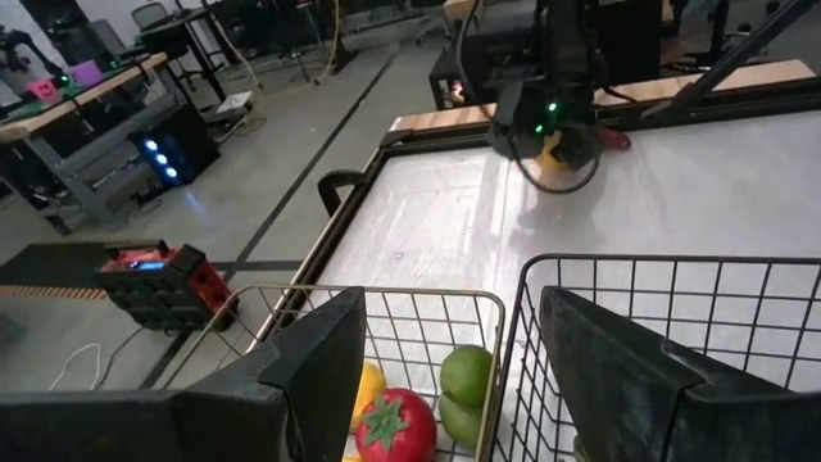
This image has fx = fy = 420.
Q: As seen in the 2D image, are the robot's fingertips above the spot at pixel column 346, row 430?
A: yes
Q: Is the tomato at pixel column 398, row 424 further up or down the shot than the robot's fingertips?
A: down
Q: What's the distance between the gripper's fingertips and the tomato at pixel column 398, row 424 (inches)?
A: 10.2
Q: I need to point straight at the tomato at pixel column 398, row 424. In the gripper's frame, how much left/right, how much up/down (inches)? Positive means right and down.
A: -0.9, 7.9
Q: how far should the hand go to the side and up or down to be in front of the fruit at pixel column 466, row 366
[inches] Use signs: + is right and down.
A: 1.3, 6.5
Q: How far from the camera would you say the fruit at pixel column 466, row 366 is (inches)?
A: 13.5
